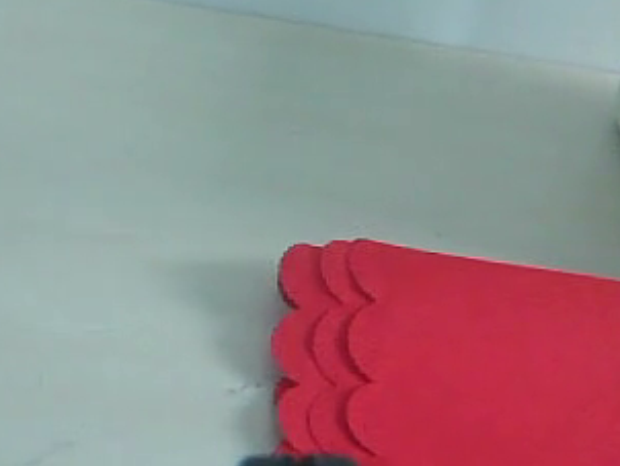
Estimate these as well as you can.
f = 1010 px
pixel column 7, row 220 camera distance	43.9 cm.
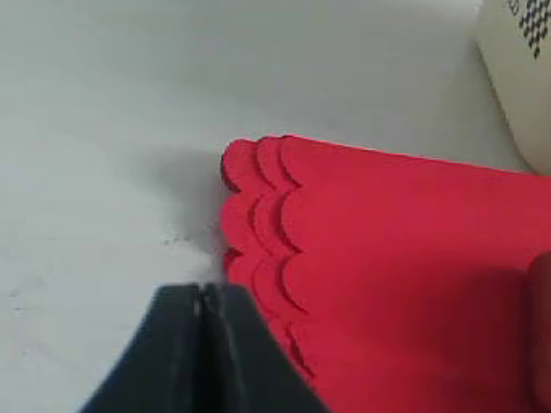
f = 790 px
pixel column 96, row 84 camera distance	46.5 cm.
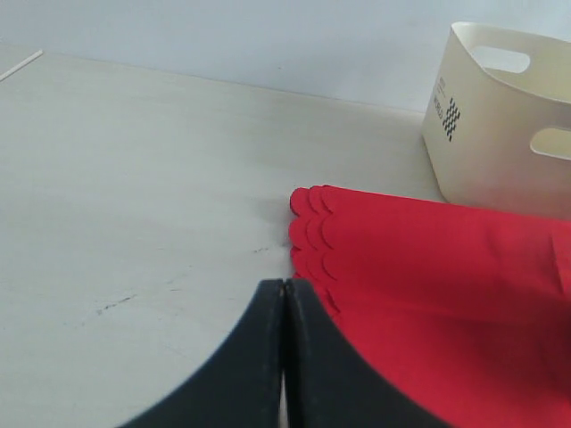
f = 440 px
pixel column 441, row 171 camera distance	48.5 cm.
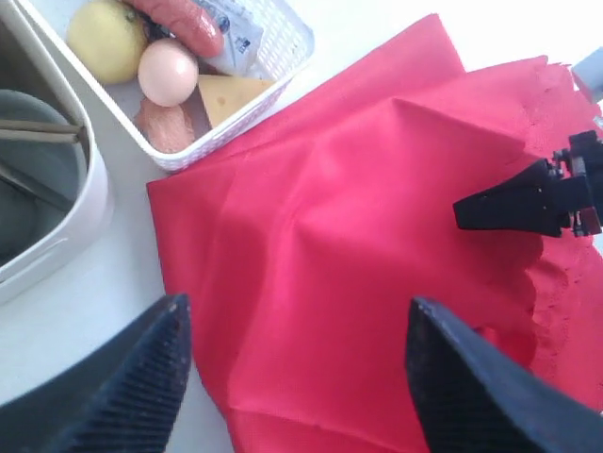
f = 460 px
pixel column 509, row 415 camera distance	6.9 cm.
